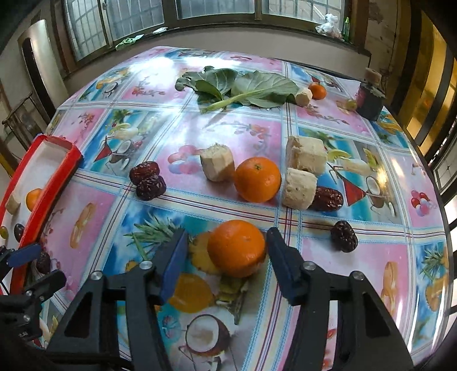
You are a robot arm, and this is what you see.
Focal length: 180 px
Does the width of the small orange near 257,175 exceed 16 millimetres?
yes

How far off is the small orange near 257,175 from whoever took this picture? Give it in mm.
118 millimetres

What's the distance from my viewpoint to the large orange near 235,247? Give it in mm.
91 millimetres

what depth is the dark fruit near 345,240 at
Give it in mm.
101 millimetres

